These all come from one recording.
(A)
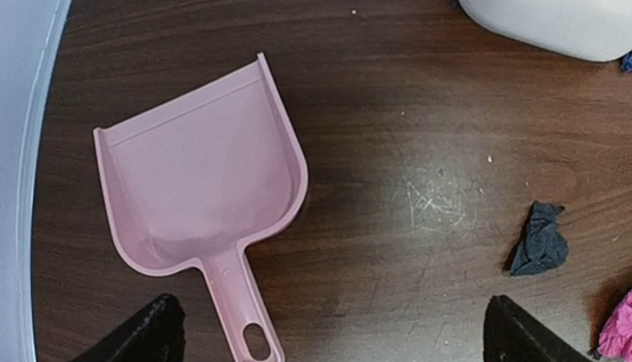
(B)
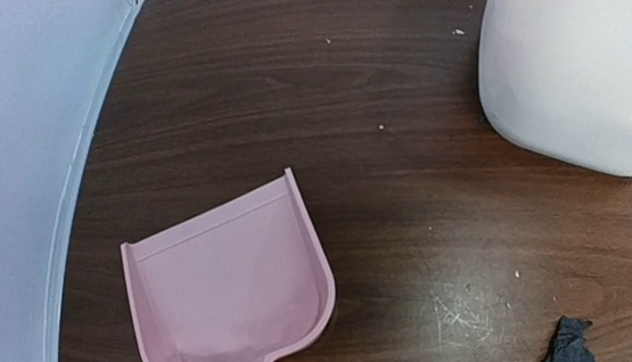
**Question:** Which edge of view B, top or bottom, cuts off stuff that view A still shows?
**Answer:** bottom

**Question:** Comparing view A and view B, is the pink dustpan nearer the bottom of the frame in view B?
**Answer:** yes

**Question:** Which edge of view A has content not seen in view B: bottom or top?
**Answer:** bottom

